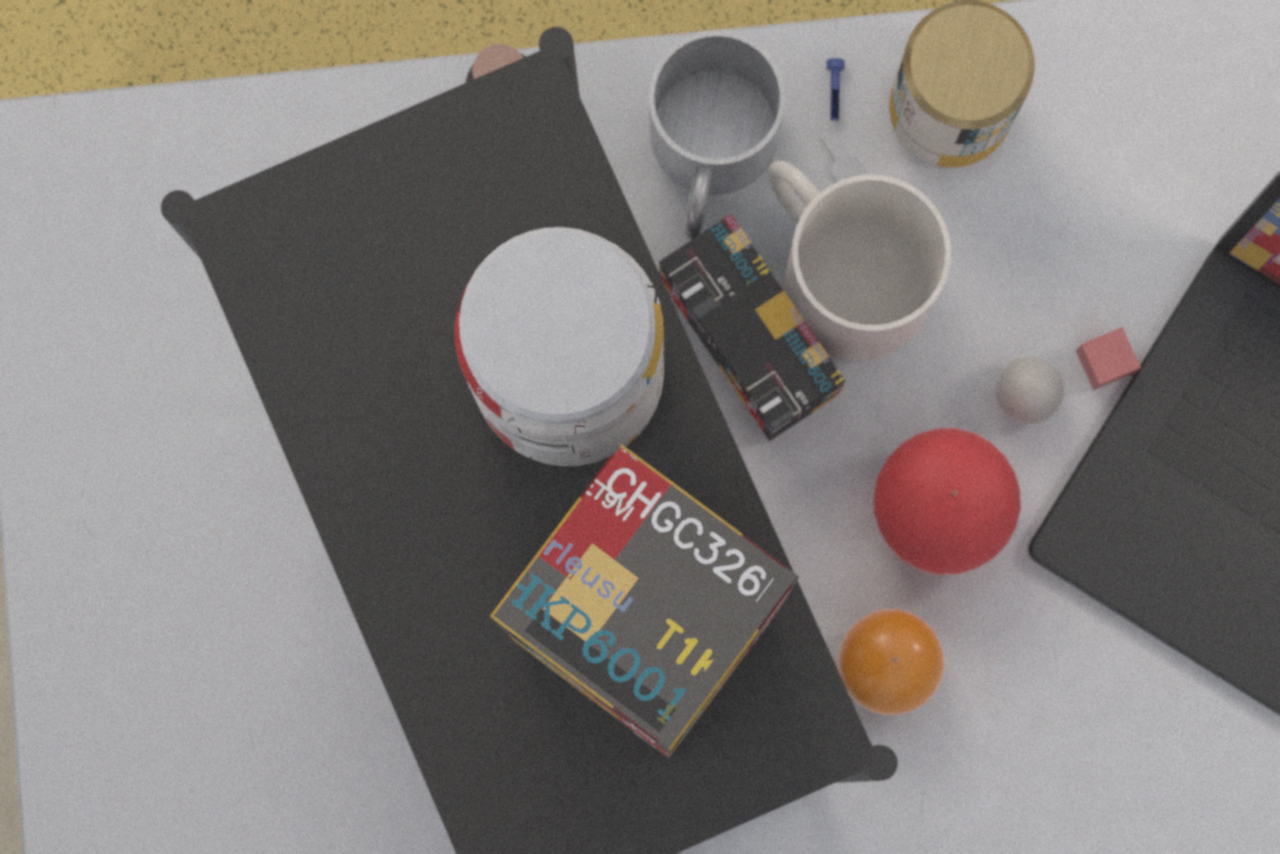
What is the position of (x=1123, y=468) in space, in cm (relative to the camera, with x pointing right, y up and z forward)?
(28.2, -2.4, 168.1)

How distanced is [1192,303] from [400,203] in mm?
681

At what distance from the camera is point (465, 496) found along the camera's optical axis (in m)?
1.14

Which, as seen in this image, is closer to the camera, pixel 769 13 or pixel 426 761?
pixel 426 761

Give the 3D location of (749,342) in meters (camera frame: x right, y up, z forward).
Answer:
(0.062, 0.048, 1.643)

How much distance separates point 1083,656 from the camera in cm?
167.9

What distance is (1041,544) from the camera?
1675mm

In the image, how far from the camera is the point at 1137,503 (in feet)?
5.50

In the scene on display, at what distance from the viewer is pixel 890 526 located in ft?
5.36

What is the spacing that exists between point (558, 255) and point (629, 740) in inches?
8.35

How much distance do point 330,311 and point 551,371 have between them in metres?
0.16

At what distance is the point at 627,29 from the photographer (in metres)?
2.41

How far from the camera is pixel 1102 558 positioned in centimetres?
167.4

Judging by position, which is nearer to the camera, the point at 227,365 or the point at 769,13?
the point at 227,365

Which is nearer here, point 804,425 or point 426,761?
point 426,761

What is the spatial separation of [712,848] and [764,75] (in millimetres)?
449

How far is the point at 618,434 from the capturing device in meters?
1.09
